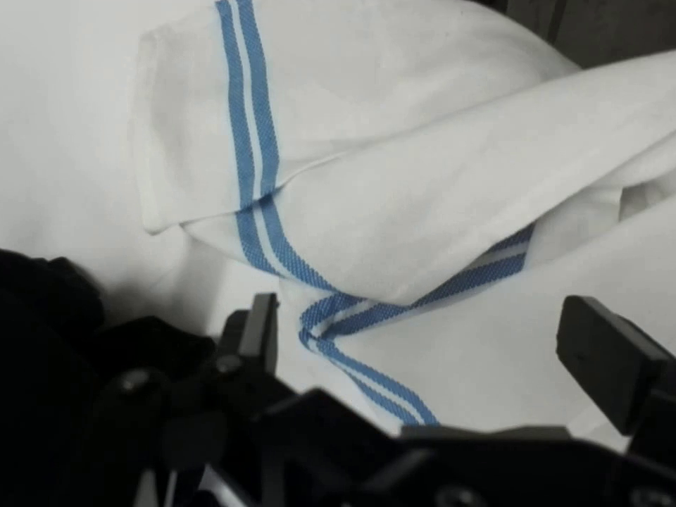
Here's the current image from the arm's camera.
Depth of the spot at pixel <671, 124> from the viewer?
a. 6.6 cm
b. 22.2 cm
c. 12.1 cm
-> b
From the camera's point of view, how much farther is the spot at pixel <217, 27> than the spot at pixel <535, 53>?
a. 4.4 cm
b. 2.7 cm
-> a
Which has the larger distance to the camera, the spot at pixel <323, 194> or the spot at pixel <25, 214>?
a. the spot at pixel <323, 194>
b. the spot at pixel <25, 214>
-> b
